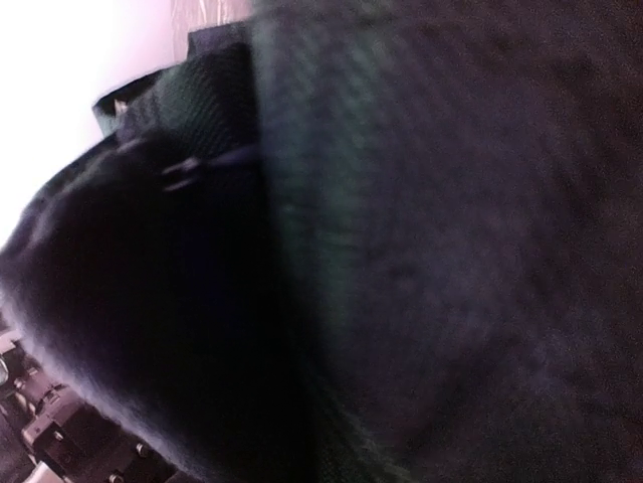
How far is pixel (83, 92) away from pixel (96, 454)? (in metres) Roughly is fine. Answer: 0.62 metres
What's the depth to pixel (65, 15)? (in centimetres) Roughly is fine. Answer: Looks like 41 centimetres.
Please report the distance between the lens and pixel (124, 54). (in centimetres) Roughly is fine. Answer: 49 centimetres.
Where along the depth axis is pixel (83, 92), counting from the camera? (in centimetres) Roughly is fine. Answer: Pixel (83, 92) sits about 50 centimetres away.
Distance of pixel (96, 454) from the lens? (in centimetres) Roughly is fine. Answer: Its depth is about 12 centimetres.
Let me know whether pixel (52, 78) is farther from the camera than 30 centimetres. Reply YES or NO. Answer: YES.
